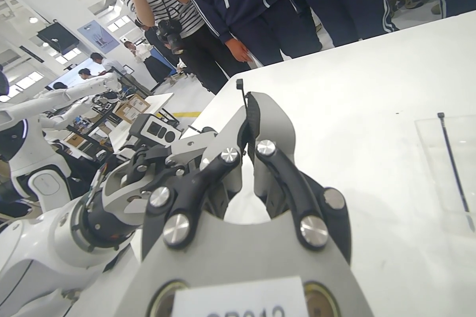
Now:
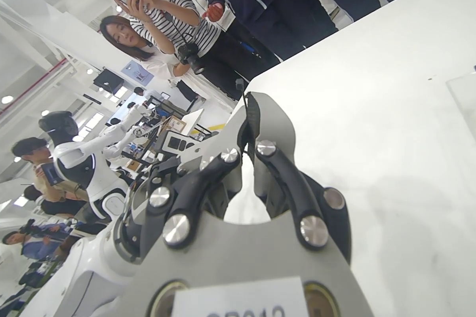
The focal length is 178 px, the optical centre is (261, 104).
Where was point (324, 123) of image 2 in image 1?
[303, 134]
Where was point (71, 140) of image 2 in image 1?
out of view
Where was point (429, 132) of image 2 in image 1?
[391, 158]
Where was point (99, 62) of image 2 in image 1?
[49, 12]
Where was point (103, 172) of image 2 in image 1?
[36, 144]
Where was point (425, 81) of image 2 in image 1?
[394, 114]
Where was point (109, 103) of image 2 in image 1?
[54, 63]
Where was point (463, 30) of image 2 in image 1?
[428, 79]
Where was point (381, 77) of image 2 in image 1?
[359, 102]
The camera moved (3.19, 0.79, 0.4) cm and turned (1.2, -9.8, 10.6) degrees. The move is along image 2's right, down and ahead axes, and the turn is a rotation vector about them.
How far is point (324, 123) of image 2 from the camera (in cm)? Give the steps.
Match in image 1: (303, 134)
Lens distortion: small
With the camera's turn undone = (303, 134) rotated by (-1.2, 9.8, -10.6) degrees = (342, 128)
Disparity in x = 342 - 324 = 18 px
Pixels from centre = 342 - 261 = 81 px
Depth = (focal length * move right - pixels from centre * move ahead) / disparity = (178 * 3.19 - 81 * 0.4) / 18 = (567.82 - 32.4) / 18 = 535.42 / 18 = 29.7 cm
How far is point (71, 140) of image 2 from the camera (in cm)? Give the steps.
Match in image 1: out of view, so can't triangulate
Estimated depth ≈ 129.8 cm
